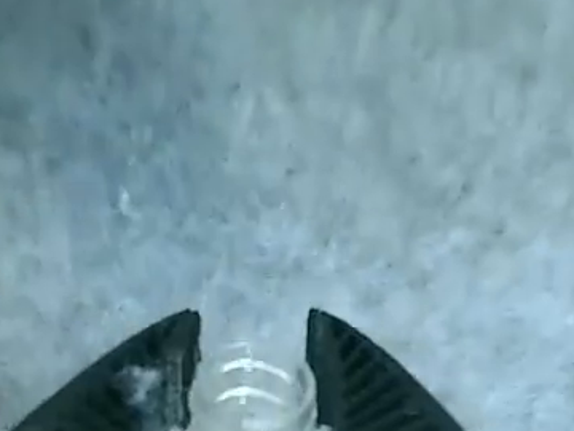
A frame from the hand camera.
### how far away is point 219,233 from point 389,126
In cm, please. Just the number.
4.4

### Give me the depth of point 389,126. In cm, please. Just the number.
15.5

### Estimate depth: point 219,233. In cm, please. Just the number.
15.8

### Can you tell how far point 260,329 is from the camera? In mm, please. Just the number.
163

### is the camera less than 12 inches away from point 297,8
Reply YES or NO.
YES

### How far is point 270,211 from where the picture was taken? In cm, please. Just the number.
15.8

